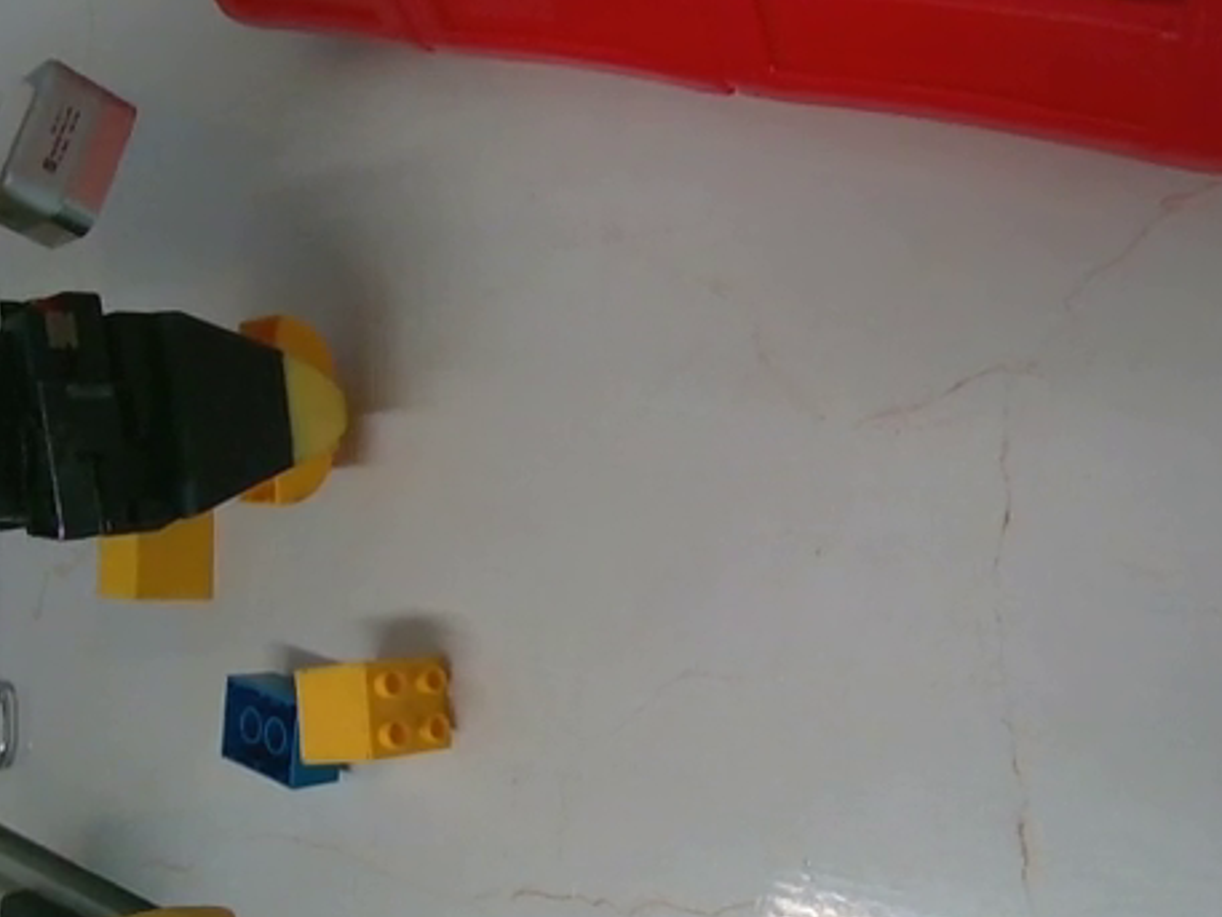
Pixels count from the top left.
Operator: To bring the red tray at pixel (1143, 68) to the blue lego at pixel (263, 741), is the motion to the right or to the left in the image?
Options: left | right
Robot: left
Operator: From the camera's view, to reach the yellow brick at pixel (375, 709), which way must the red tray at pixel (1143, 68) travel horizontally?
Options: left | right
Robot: left
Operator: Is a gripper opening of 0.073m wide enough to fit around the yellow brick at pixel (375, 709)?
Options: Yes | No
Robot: Yes
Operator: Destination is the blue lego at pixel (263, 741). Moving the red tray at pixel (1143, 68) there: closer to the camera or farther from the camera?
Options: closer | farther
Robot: farther
